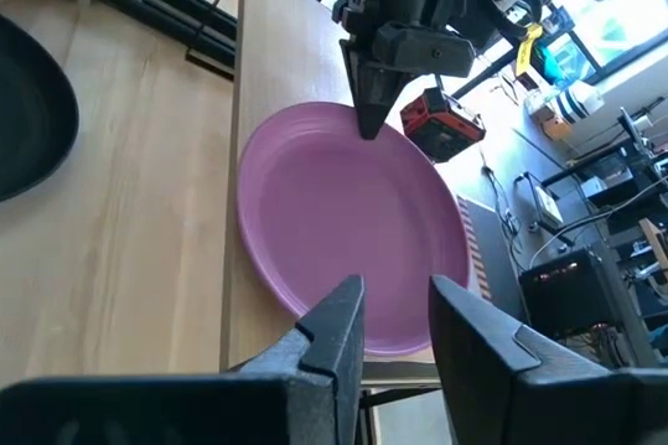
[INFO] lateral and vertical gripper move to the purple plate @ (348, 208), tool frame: 0.9 in to the left, 1.8 in down
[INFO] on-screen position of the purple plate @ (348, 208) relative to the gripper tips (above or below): above
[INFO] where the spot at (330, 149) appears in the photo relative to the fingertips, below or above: above
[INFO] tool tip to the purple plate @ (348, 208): 8.3 in
